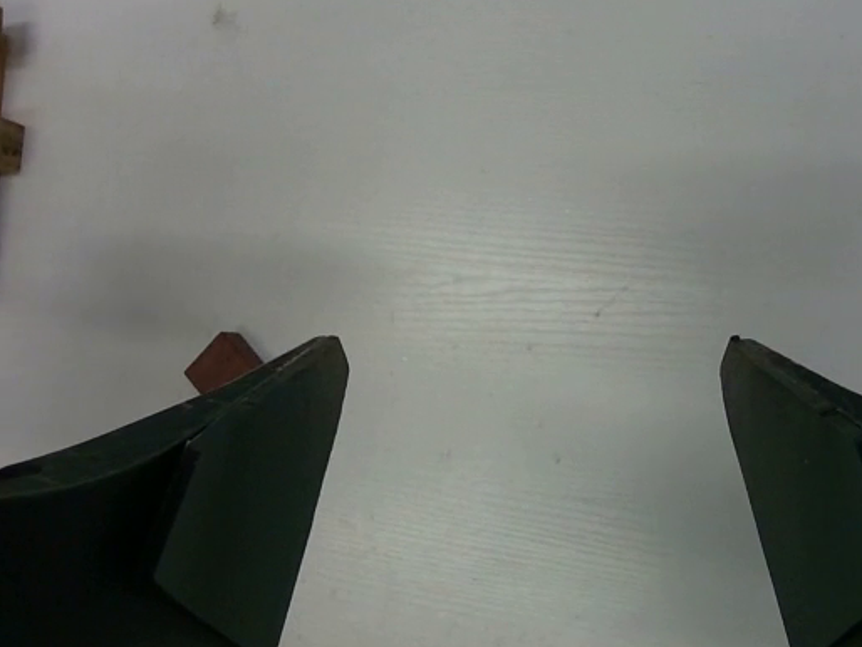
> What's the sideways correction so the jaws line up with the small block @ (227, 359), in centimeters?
Left 15.1 centimeters
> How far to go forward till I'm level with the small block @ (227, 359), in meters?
0.094 meters
